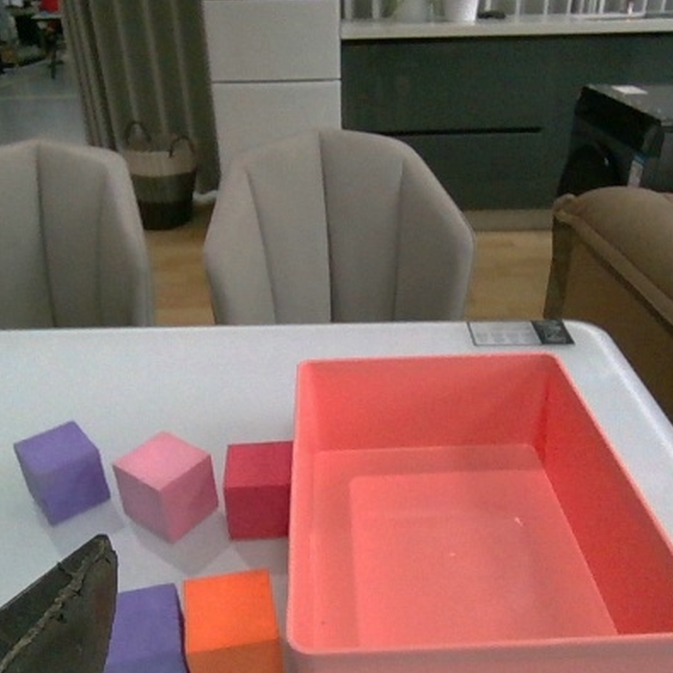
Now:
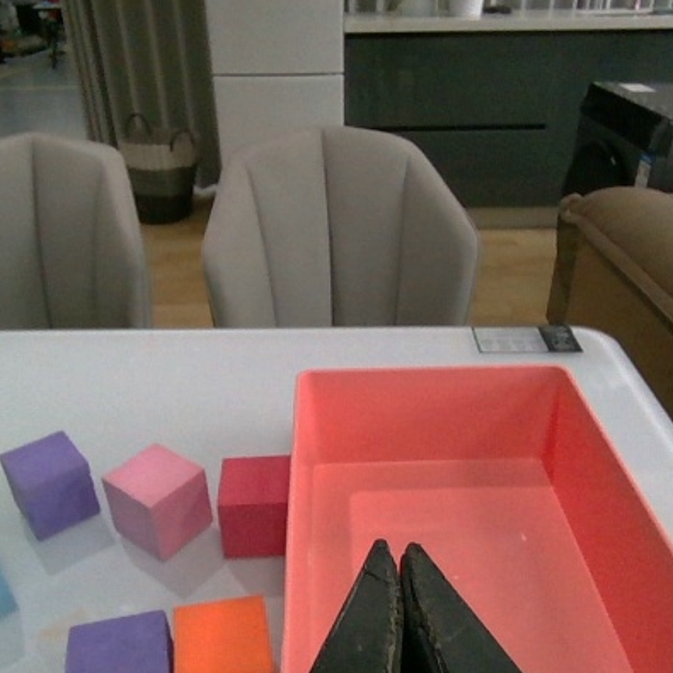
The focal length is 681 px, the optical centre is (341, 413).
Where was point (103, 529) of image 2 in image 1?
[113, 514]
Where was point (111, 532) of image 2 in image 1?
[121, 517]
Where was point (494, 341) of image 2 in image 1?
[489, 334]
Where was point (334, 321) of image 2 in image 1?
[334, 318]
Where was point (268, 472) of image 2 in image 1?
[271, 457]
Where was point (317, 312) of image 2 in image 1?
[317, 310]
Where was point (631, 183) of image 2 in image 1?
[624, 183]
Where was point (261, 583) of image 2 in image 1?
[265, 561]
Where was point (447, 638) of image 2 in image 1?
on the gripper
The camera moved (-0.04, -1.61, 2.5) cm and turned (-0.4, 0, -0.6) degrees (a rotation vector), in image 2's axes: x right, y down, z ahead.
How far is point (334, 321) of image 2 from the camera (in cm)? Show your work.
In image 1: (334, 318)
Lens distortion: small
Without the rotation = (334, 318) rotated by (0.4, 0, 0.6) degrees = (335, 313)
Shift in y = 313 - 321 = -8 px, too small to triangulate
Depth by eye ≈ 124.2 cm
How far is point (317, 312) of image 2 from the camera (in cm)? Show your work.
In image 1: (317, 310)
Lens distortion: small
Without the rotation = (317, 310) rotated by (0.4, 0, 0.6) degrees = (318, 305)
Shift in y = 305 - 312 = -7 px, too small to triangulate
Depth by eye ≈ 121.2 cm
